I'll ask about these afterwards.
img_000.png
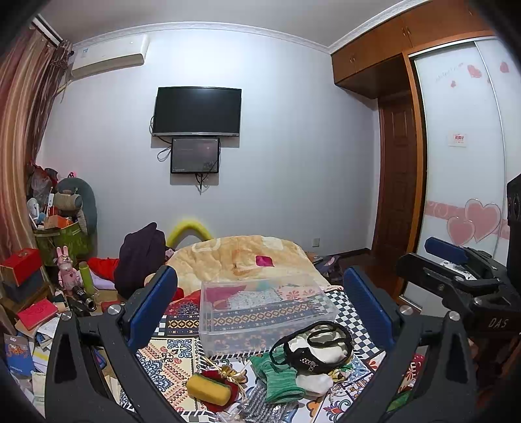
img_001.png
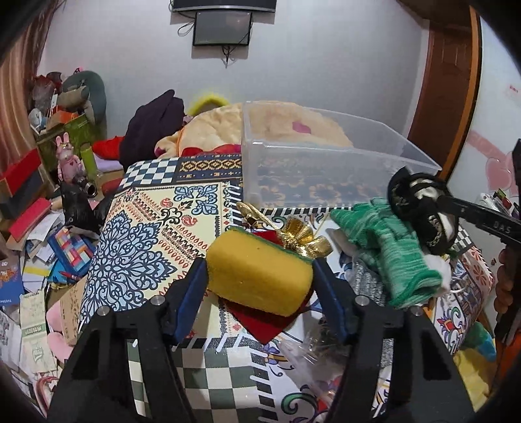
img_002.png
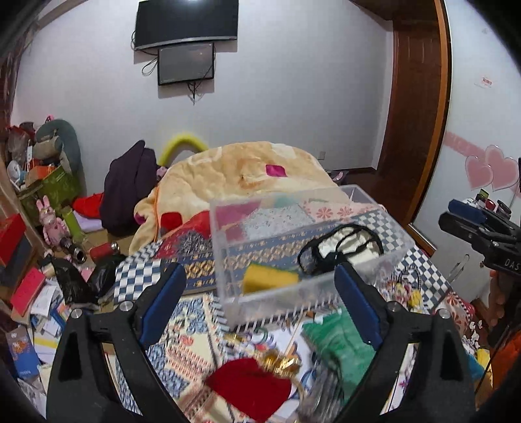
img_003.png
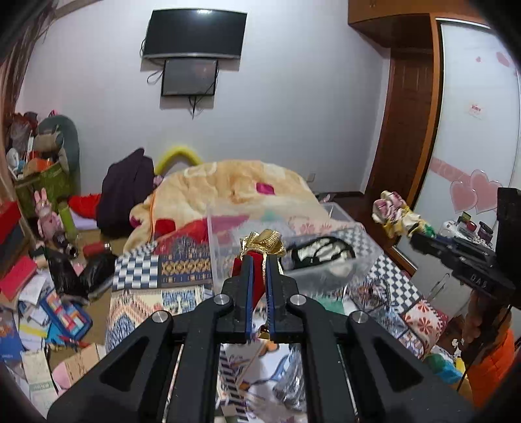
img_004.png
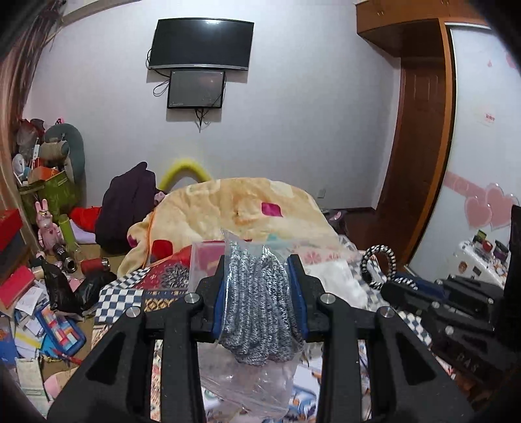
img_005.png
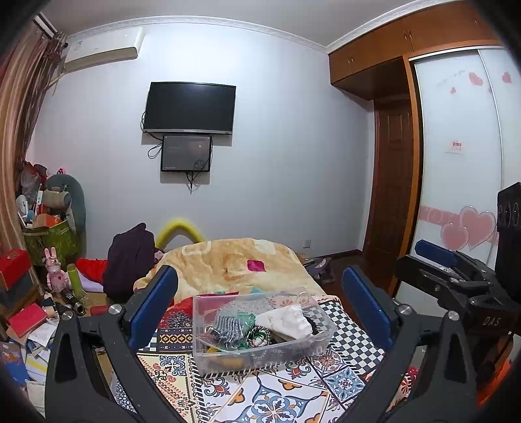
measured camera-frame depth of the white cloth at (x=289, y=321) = 332 millimetres
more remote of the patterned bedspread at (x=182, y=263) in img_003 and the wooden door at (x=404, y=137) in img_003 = The wooden door
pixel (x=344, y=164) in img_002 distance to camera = 2103 millimetres
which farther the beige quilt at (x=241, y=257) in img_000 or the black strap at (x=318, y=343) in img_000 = The beige quilt
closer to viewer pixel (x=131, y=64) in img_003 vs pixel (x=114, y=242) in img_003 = Pixel (x=114, y=242) in img_003
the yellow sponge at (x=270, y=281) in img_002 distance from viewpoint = 219 millimetres
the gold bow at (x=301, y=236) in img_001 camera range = 141 millimetres
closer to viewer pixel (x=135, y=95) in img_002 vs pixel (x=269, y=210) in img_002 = Pixel (x=269, y=210) in img_002
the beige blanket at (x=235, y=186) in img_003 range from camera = 837 millimetres
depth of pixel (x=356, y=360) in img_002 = 132 millimetres
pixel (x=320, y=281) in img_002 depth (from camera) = 181 millimetres
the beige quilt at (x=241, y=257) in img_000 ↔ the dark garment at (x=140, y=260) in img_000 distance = 500 millimetres
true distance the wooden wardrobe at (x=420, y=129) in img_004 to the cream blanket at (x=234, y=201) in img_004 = 2061 millimetres
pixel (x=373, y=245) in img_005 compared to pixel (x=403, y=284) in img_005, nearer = Pixel (x=403, y=284) in img_005
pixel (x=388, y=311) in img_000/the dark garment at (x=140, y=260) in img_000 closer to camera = Pixel (x=388, y=311) in img_000
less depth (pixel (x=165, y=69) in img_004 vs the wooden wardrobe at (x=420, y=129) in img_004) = Pixel (x=165, y=69) in img_004
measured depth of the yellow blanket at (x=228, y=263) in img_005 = 898 millimetres
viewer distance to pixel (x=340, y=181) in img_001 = 187 millimetres
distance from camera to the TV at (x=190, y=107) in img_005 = 1378 millimetres
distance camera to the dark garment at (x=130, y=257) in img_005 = 783 millimetres
